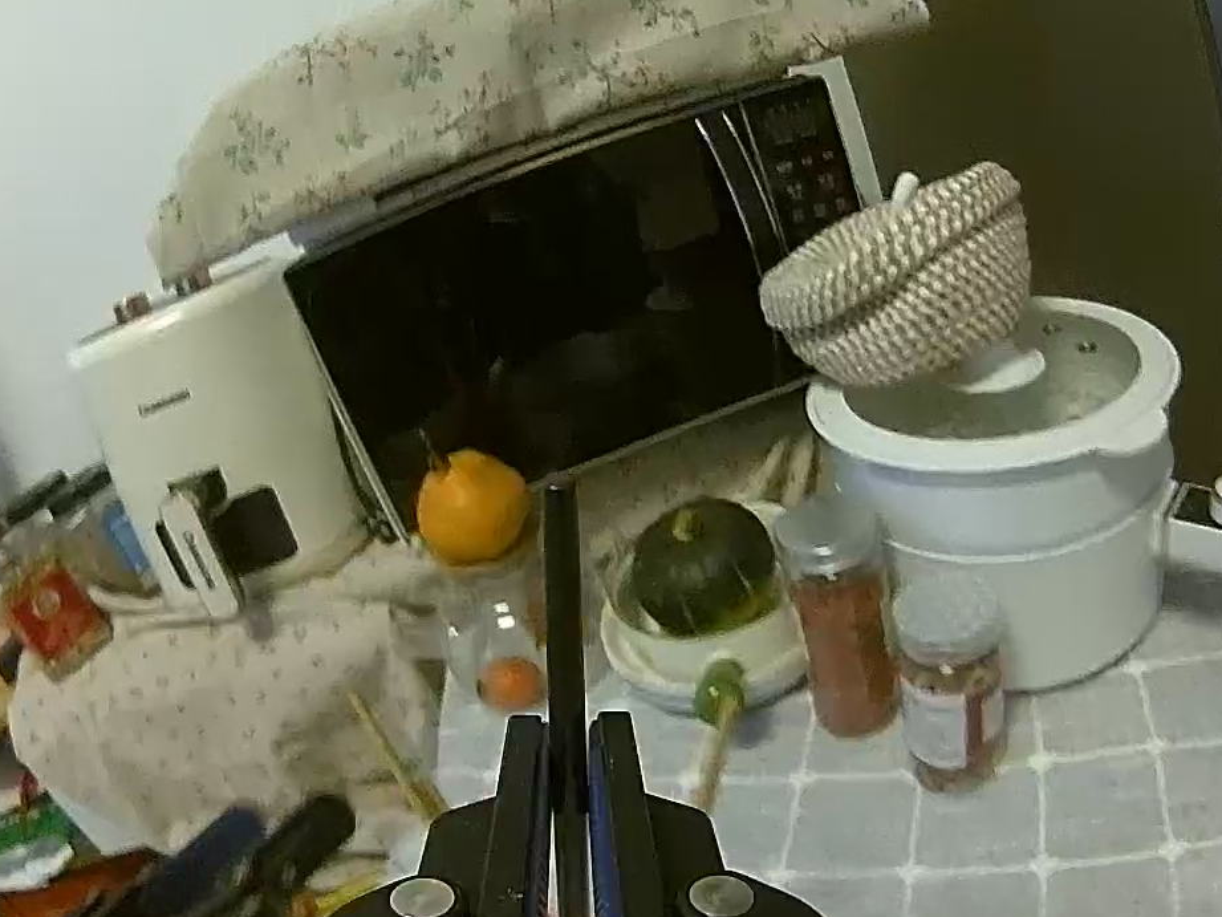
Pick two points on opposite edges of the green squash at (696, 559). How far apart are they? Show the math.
Real size ~ 8.8 cm
Opposite edges: (679, 506), (720, 631)
Apparent size = sqrt((720 - 679)**2 + (631 - 506)**2) = 132 px
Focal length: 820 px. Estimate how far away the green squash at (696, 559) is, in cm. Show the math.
Depth = focal length * real size / apparent size = 820 * 8.8 / 132 = 54.7 cm
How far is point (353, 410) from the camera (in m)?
0.607
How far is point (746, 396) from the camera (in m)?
0.649
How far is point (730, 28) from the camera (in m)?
0.501
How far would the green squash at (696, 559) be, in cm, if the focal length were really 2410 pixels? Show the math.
Depth = focal length * real size / apparent size = 2410 * 8.8 / 132 = 160.7 cm
